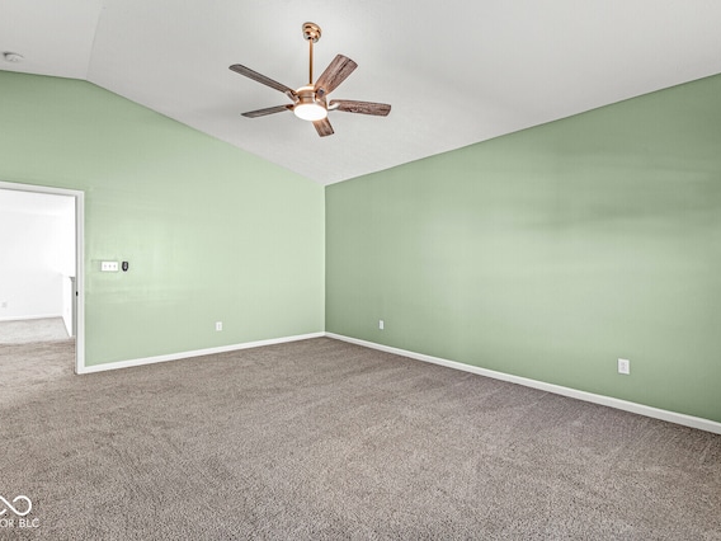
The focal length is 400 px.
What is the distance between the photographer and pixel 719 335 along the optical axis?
9.14ft

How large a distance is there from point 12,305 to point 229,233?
6.29 metres

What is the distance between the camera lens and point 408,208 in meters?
5.15

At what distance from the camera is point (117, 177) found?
15.2 ft

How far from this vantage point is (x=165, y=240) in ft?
16.5

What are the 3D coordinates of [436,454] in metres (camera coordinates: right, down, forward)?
(0.49, 1.17, 2.52)

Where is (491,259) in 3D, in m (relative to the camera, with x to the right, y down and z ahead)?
(1.42, -0.12, 4.22)

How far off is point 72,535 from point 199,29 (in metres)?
3.44

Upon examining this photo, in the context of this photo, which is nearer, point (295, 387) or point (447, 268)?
point (295, 387)

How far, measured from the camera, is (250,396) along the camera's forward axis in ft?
11.9

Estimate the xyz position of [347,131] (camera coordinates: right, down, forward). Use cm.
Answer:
(-15, -160, 458)

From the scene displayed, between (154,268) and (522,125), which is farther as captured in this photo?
(154,268)

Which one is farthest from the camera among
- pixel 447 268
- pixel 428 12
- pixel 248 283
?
pixel 248 283

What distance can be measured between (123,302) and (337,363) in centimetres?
259

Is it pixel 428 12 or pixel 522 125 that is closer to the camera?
pixel 428 12

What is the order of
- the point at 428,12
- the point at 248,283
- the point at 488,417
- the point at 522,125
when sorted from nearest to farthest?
the point at 428,12, the point at 488,417, the point at 522,125, the point at 248,283

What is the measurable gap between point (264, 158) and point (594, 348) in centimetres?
480

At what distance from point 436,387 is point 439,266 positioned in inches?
59.9

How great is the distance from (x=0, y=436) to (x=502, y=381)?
4.16 meters

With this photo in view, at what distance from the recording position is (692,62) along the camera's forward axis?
105 inches

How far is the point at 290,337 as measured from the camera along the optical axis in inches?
242

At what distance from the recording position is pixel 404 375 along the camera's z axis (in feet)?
14.1

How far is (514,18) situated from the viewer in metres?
2.54
